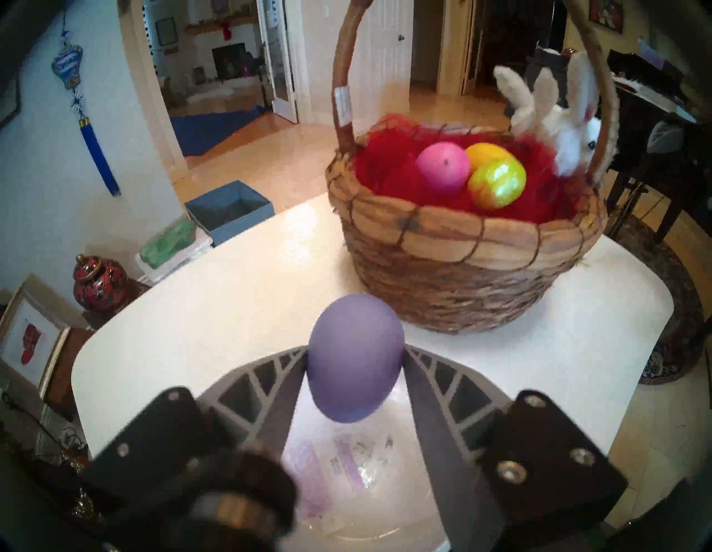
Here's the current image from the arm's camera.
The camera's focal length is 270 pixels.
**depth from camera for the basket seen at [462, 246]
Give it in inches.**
Approx. 6.1 inches.

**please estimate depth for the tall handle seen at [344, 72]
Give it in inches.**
Approx. 7.7 inches.

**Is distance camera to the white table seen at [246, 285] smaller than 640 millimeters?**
Yes.

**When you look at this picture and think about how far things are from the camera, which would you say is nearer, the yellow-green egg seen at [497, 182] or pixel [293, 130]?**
The yellow-green egg seen at [497, 182].

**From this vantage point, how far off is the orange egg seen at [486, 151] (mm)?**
Approx. 203 millimeters.

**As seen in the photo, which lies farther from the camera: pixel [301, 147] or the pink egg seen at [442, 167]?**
Pixel [301, 147].

